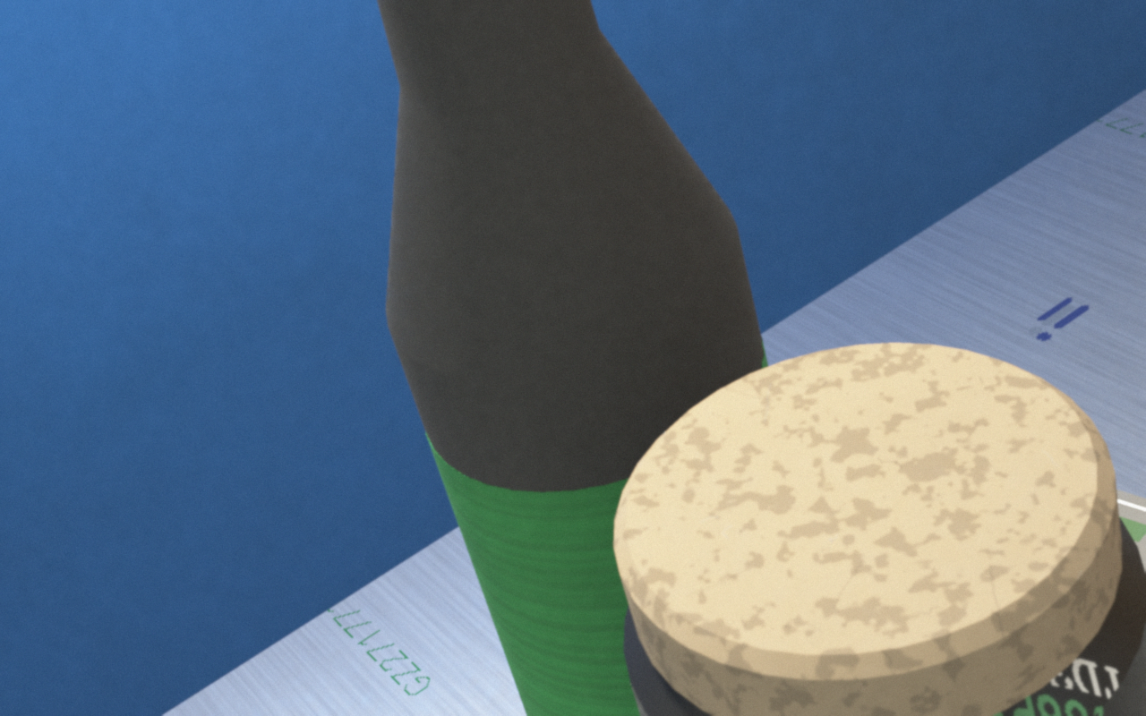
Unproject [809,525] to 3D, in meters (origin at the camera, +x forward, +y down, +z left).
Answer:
(0.230, 0.021, -0.029)

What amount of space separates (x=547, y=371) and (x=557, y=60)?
4.7 cm

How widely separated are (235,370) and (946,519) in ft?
1.318

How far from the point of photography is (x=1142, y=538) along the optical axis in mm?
375

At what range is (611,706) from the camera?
0.330m

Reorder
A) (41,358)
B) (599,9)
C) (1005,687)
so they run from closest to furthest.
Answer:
1. (1005,687)
2. (41,358)
3. (599,9)

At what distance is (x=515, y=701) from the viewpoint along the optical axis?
43.0cm

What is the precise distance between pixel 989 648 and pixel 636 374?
0.092 m

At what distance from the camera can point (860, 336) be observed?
51.1 cm

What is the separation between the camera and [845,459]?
23.9cm

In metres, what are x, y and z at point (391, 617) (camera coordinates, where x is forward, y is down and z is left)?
(0.463, 0.064, 0.045)

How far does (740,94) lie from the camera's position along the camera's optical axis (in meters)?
0.675

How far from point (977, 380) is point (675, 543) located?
0.046m

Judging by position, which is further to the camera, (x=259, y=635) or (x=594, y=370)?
(x=259, y=635)

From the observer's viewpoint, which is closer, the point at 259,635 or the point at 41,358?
the point at 41,358

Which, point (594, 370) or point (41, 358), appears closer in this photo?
point (594, 370)

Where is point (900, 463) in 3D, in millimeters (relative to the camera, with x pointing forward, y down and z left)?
(236, 13, -41)

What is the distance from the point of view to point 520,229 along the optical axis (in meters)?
0.281

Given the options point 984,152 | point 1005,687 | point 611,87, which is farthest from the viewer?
point 984,152

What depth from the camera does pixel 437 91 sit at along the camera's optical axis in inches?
10.94

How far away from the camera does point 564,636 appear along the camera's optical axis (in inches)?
12.71
